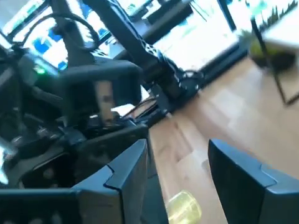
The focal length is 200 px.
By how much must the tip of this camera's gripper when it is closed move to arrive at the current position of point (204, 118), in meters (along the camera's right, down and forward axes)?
(0.113, -0.003, 0.359)

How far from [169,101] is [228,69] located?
185mm

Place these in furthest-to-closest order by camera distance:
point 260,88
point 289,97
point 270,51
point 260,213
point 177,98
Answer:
point 177,98
point 260,88
point 270,51
point 289,97
point 260,213

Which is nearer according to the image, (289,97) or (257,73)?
(289,97)

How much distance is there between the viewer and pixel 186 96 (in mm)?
551

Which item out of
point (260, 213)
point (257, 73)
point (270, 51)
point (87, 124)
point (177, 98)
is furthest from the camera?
point (177, 98)

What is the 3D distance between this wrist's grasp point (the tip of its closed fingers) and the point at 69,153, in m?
0.084

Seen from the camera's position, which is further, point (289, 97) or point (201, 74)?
point (201, 74)

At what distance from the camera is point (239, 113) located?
409mm

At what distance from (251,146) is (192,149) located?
0.122 m

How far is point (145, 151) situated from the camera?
0.091 m

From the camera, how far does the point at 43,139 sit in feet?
0.503

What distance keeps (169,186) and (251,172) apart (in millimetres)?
351

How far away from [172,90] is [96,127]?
1.360 ft

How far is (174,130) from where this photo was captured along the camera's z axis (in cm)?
50.8

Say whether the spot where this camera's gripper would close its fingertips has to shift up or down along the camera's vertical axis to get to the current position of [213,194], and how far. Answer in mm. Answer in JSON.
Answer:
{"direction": "down", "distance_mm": 117}

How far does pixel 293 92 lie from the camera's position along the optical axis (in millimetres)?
361

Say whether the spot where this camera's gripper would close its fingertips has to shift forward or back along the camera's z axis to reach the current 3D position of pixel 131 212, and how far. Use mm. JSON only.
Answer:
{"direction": "back", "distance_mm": 36}

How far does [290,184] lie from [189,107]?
485 millimetres

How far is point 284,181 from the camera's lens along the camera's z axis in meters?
0.059

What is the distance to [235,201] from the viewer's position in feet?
0.246

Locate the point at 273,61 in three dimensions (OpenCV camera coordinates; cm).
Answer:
(25.9, -10.6, 40.2)

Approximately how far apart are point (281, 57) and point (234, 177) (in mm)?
420

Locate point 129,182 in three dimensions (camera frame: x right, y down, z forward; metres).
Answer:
(-0.006, 0.024, 0.068)

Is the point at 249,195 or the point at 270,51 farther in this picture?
the point at 270,51

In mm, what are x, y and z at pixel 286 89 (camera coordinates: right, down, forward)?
(266, -43, 374)

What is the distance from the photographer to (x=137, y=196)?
0.080 meters
